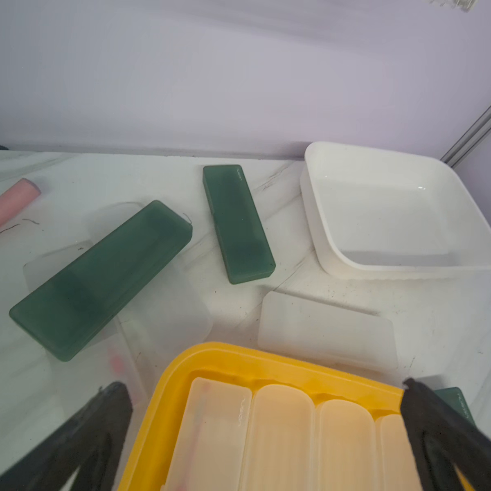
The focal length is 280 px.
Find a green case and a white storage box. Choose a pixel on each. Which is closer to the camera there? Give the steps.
Green case: at (77, 302), depth ≈ 28.7 cm
White storage box: at (396, 220), depth ≈ 55.8 cm
Depths: 28.7 < 55.8
Closer: green case
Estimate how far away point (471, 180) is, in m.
0.709
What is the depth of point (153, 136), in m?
0.489
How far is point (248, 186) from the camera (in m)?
0.467
